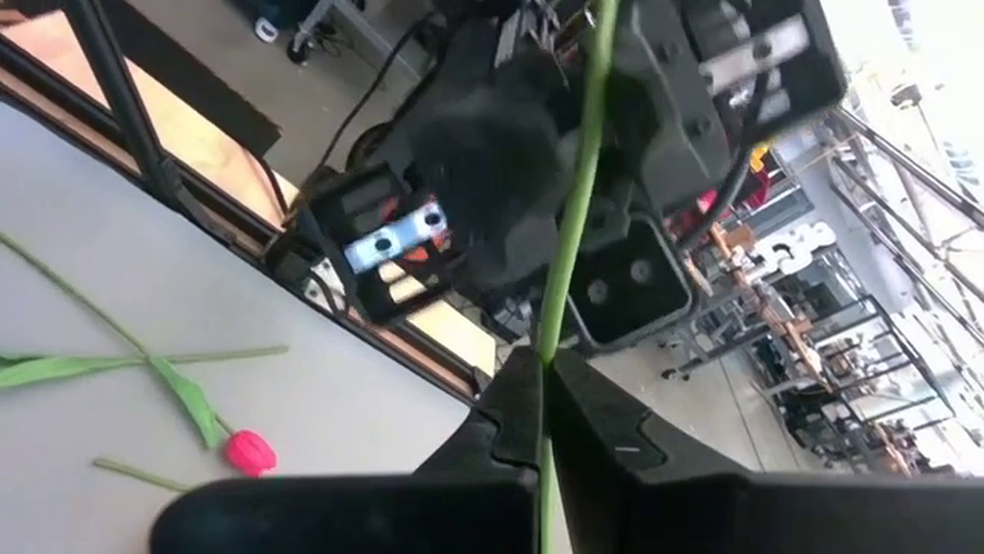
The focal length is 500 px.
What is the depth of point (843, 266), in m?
4.950
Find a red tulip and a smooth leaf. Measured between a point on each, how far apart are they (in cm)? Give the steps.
Red tulip: at (251, 454), depth ≈ 44.7 cm
Smooth leaf: at (186, 387), depth ≈ 45.2 cm
Gap in the image plane ≈ 8.6 cm
Depth gap = 45.2 - 44.7 = 0.5 cm
Distance = √(gap in the image plane² + depth gap²) = √(8.6² + 0.5²) = 8.6 cm
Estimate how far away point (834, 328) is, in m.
5.019
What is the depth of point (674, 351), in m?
4.554
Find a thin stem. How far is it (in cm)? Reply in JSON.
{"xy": [108, 463], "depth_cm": 38.7}
